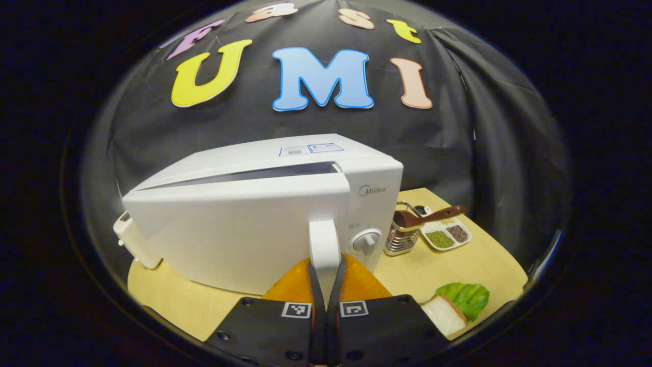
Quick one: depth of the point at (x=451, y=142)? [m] About 0.589 meters from the camera.
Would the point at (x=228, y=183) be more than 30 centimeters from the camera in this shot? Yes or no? No.
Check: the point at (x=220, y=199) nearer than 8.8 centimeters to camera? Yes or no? No.
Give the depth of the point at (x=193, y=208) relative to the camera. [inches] 4.7 inches or so.
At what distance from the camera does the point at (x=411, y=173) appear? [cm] The depth is 63.8 centimeters.
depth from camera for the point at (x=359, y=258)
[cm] I'd estimate 23.8 centimeters.
